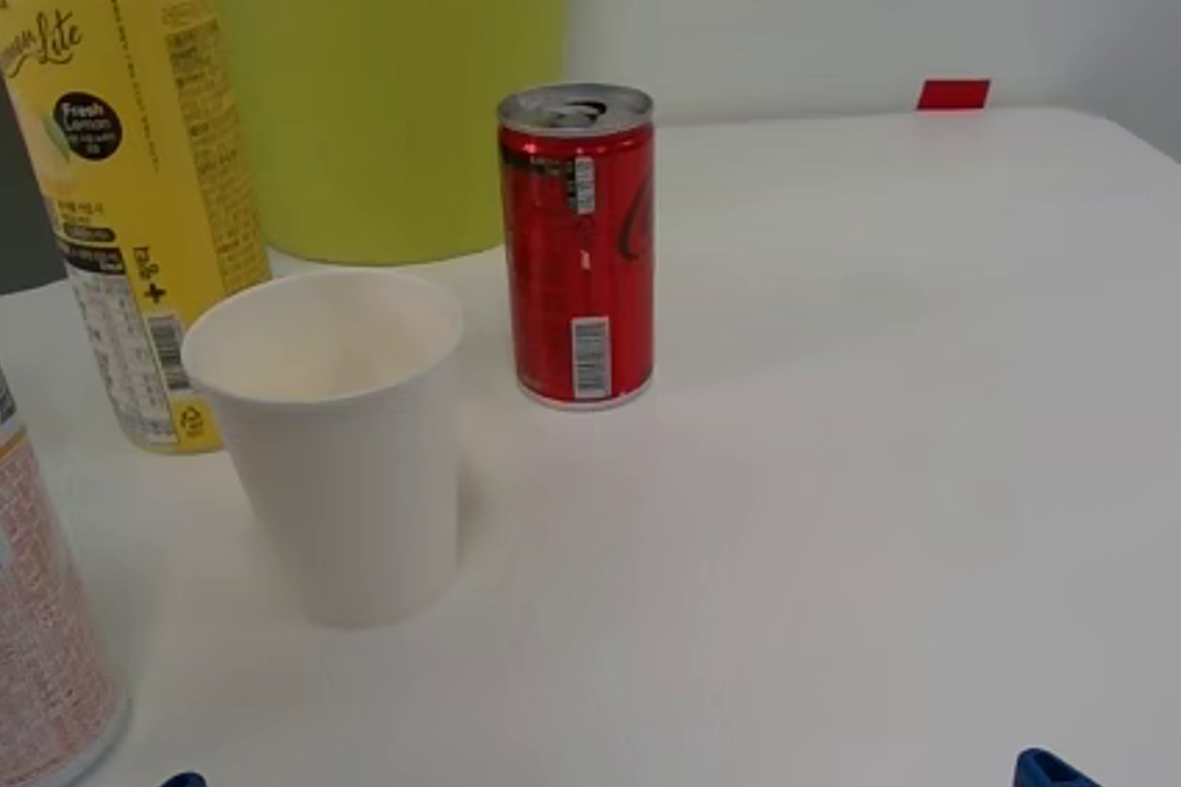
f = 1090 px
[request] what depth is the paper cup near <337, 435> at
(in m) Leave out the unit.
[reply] 0.263
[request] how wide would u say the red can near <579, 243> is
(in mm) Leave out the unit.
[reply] 50
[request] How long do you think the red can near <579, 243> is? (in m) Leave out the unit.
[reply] 0.111
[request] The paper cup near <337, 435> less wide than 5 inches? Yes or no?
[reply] Yes.
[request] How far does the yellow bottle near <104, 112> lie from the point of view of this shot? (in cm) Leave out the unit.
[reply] 31.0
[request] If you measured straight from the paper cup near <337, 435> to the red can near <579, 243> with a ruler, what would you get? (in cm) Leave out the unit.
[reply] 12.8
